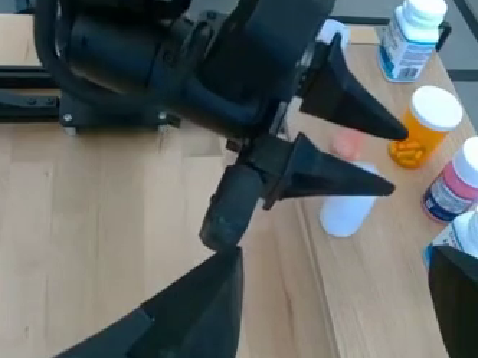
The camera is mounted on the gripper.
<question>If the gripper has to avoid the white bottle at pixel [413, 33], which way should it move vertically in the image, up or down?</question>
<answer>down</answer>
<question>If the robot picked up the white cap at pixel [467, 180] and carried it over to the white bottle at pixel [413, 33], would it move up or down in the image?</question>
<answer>up</answer>
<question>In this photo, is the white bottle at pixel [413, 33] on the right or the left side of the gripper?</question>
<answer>right</answer>
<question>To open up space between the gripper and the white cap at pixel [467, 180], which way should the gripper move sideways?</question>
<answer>left</answer>
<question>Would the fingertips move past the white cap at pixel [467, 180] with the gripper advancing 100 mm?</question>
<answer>No</answer>
